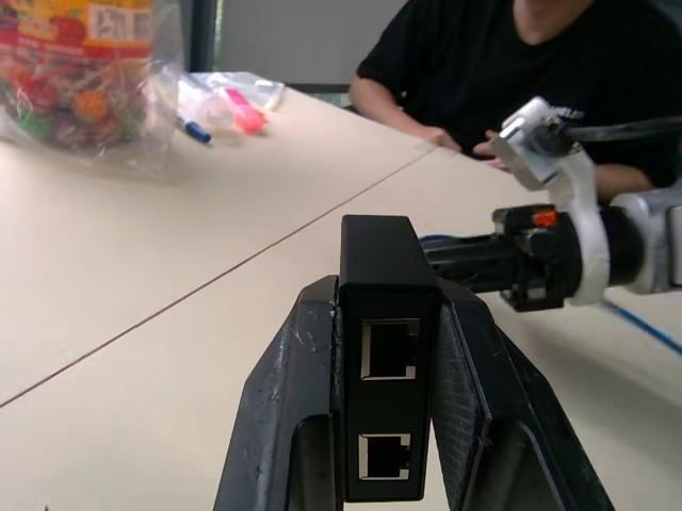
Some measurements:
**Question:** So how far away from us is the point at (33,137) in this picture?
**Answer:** About 34.8 centimeters.

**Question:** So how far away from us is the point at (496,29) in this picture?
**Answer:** About 80.4 centimeters.

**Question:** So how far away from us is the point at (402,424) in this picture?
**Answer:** About 8.5 centimeters.

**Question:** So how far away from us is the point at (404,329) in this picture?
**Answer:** About 8.0 centimeters.

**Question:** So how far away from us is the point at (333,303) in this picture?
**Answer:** About 7.7 centimeters.

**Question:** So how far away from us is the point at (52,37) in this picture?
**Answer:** About 31.3 centimeters.

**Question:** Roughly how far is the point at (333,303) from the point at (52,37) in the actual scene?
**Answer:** About 36.5 centimeters.

